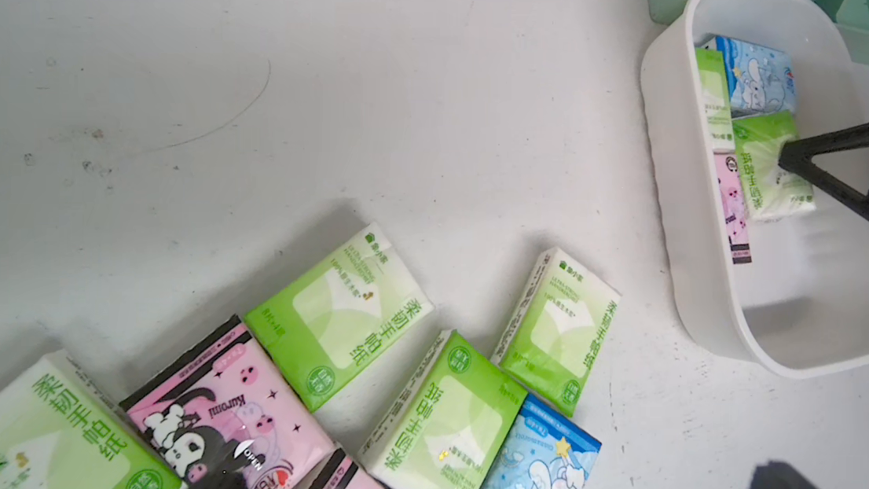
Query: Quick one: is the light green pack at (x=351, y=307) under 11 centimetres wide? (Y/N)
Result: Y.
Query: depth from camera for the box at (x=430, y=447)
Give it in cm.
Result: 25.6 centimetres.
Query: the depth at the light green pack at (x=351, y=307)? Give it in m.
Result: 0.256 metres.
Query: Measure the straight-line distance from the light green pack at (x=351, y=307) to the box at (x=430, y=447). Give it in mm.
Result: 74 millimetres.
